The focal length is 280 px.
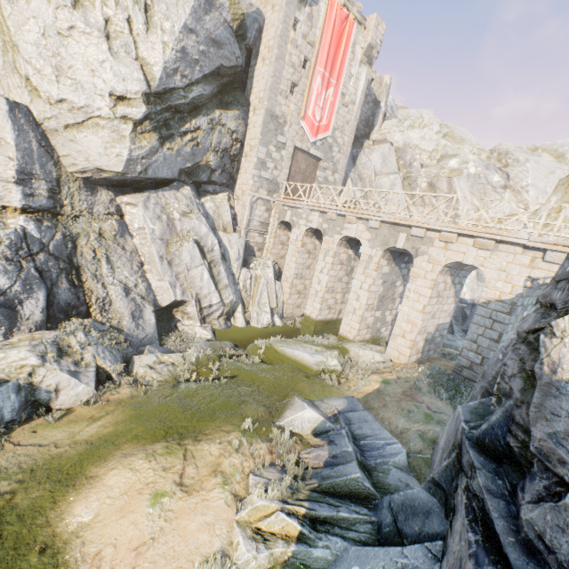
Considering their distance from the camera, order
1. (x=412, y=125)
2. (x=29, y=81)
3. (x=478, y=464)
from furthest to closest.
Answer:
(x=412, y=125), (x=29, y=81), (x=478, y=464)

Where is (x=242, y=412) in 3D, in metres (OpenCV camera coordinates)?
(-1.25, 3.79, 8.39)

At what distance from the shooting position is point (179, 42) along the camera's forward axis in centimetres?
1415

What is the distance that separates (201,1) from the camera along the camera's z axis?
14688 millimetres

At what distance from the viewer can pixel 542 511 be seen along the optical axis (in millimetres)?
3123

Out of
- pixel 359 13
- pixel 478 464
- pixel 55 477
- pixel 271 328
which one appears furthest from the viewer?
pixel 359 13

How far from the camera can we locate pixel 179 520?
567cm

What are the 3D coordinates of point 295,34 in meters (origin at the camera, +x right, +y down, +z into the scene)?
(0.71, -16.03, 18.22)

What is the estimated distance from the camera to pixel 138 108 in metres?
13.5

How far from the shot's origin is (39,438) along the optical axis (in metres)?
7.63

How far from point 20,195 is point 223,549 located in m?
13.9

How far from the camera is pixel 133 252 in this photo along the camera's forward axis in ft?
48.0

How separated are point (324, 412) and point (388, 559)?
4528mm

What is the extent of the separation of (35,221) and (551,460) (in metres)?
16.0

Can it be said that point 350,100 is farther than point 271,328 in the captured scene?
Yes

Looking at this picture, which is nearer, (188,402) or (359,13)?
(188,402)

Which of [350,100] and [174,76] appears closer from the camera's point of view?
[174,76]

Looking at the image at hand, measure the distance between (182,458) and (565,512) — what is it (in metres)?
6.94

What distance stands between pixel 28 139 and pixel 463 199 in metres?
31.5

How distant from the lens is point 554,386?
3.50 meters

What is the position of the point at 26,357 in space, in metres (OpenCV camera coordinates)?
(-7.72, 2.19, 8.50)

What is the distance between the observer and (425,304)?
13.0 m

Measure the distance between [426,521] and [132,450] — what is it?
6.71 metres
